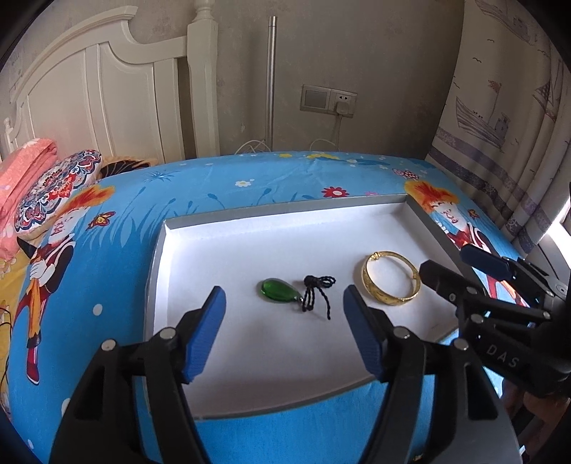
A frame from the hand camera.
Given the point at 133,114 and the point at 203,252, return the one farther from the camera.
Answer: point at 133,114
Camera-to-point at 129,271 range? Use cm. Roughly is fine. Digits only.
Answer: 18
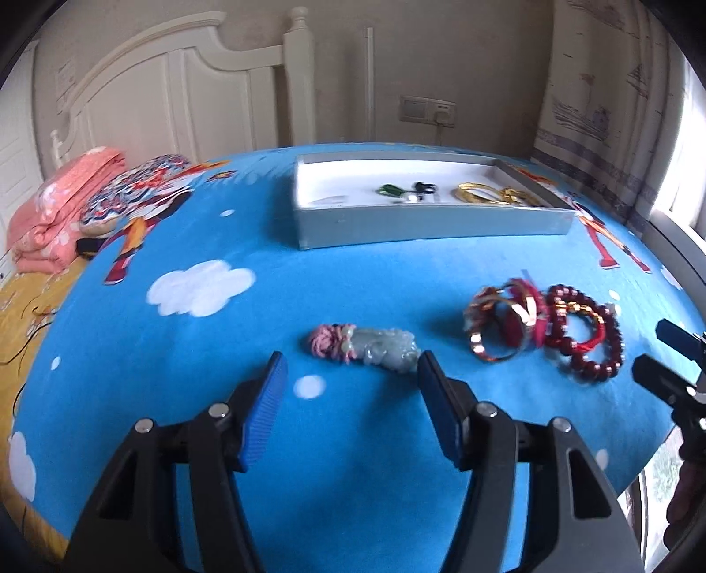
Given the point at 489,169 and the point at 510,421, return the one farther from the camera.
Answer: point at 489,169
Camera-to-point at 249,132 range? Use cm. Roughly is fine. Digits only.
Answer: 73
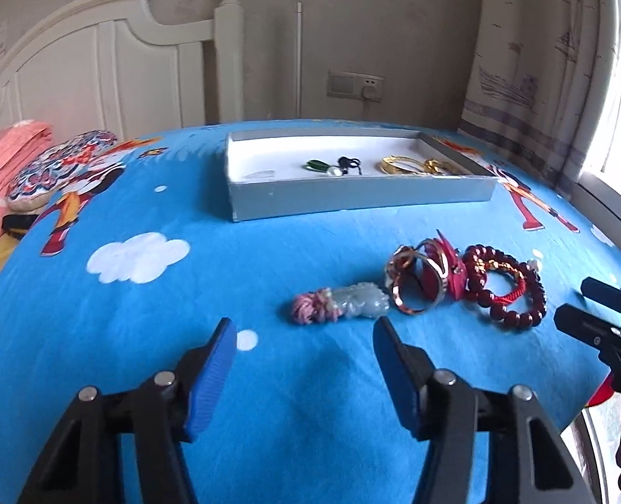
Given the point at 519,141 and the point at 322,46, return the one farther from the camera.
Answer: point at 322,46
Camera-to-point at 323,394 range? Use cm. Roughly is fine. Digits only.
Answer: 12
